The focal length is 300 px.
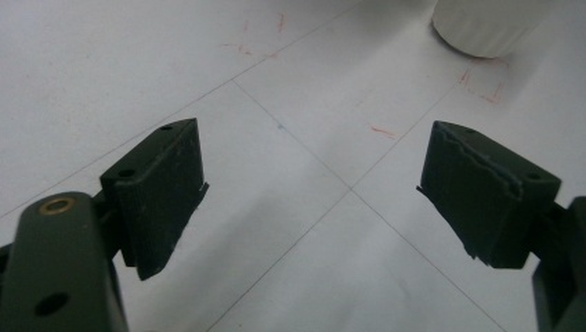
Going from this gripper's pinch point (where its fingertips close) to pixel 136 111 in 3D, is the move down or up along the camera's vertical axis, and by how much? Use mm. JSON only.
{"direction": "up", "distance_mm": 24}

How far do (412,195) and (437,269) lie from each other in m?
0.036

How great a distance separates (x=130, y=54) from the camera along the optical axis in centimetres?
17.4

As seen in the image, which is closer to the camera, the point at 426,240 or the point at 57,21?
the point at 426,240

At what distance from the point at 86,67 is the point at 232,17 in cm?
9.3

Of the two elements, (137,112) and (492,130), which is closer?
(137,112)

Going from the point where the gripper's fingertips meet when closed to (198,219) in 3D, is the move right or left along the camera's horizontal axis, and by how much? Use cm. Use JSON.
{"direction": "left", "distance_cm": 4.7}

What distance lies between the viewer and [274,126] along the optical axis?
6.42 inches

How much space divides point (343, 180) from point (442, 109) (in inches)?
3.30

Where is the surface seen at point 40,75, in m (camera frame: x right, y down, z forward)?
(-0.136, -0.049, 0.160)

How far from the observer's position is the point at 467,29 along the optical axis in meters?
0.191

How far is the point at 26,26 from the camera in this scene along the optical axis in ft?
0.573

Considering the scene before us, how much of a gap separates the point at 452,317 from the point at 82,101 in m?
0.206

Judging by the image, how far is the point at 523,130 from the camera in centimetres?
18.2

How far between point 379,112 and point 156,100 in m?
0.125

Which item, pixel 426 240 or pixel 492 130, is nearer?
pixel 426 240

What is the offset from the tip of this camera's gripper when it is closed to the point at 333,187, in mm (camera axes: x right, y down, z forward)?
(16, 15, 42)

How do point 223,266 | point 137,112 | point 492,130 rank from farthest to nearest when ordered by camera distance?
point 492,130 → point 137,112 → point 223,266

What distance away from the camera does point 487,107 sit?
7.39 inches

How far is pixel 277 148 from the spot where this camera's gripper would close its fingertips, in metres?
0.051

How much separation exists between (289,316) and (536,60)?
0.242m

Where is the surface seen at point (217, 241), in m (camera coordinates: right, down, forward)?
(-0.033, 0.033, 0.131)

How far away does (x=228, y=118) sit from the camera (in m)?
0.162

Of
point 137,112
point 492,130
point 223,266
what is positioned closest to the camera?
point 223,266

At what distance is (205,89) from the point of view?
169 millimetres

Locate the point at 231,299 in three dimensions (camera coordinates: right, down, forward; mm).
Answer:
(-25, 54, 121)

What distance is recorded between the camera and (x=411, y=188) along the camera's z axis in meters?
0.155
